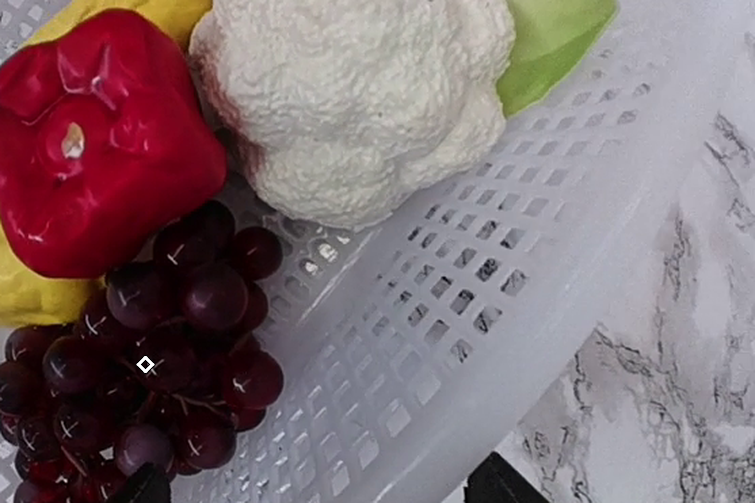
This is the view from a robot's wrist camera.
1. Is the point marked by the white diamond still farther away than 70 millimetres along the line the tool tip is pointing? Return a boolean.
false
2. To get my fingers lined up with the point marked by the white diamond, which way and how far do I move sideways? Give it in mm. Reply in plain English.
The lateral move that lines the hand up with the point marked by the white diamond is 50 millimetres to the left.
